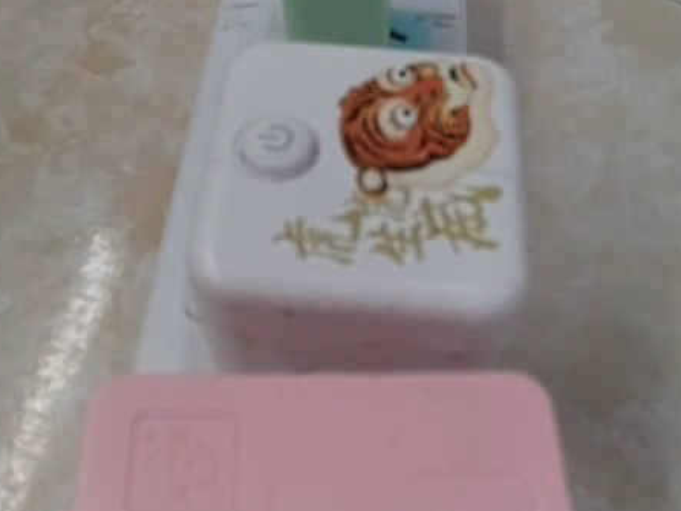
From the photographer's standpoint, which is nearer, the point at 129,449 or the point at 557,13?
the point at 129,449

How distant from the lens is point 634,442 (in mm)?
196

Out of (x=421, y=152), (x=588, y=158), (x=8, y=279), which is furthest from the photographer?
(x=588, y=158)

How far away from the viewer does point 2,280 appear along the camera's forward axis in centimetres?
22.2

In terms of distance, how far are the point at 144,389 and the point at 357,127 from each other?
6.3 cm

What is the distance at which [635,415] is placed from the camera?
0.656 ft

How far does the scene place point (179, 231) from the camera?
0.643ft

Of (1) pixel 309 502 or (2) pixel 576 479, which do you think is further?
(2) pixel 576 479

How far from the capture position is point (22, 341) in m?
0.212

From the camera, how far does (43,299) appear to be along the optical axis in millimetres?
219

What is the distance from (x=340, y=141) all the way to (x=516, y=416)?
0.061 metres

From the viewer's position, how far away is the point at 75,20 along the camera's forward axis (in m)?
0.277

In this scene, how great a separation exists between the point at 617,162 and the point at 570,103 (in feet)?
0.090

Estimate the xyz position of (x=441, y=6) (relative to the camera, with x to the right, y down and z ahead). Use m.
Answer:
(0.031, -0.076, 0.233)

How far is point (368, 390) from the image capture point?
0.093 metres

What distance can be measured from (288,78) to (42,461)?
4.86 inches

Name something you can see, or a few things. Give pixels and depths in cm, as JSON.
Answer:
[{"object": "white cube", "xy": [358, 201], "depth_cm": 12.7}]

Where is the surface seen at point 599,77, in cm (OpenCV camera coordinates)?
(9.0, -6.1, 26.0)
